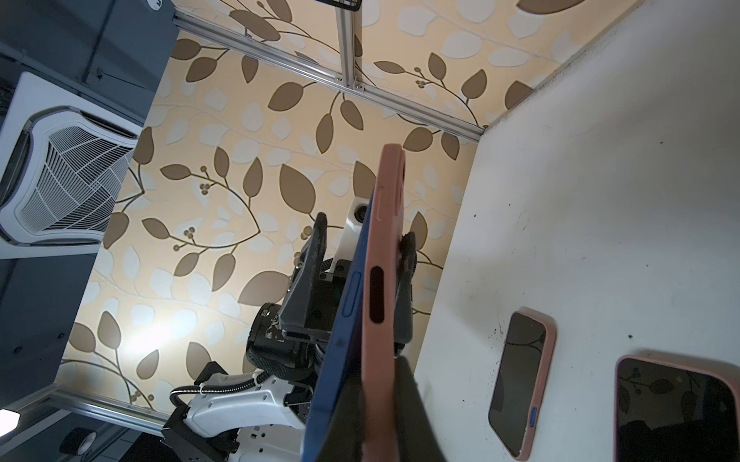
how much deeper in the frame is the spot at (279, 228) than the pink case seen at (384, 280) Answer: Approximately 67.9 cm.
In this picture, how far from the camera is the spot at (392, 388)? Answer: Approximately 7.6 cm.
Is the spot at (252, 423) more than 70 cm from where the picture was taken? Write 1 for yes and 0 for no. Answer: 0
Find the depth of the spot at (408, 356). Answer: Approximately 77.3 cm.
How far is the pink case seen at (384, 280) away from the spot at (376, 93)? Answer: Approximately 79.3 cm.
